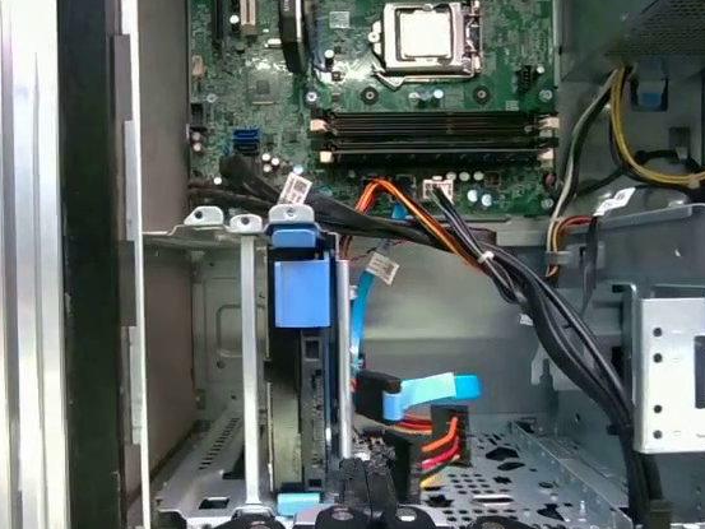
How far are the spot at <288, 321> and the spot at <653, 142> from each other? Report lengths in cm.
30.4 centimetres
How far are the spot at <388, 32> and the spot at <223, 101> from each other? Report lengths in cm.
11.7 centimetres
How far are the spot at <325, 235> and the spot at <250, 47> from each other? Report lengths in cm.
19.3 centimetres
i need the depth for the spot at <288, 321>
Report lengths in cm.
19.6 centimetres
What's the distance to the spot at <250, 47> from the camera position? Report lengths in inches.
13.2 inches
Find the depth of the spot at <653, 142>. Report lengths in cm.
35.8 centimetres
